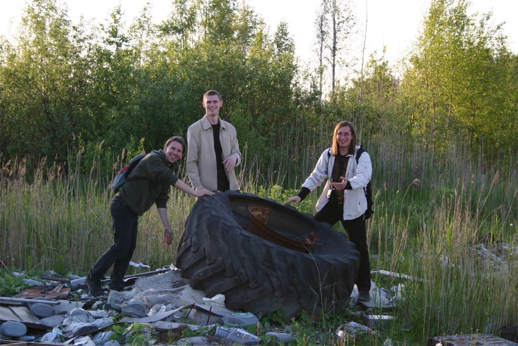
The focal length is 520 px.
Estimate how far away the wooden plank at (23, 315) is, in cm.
418.8
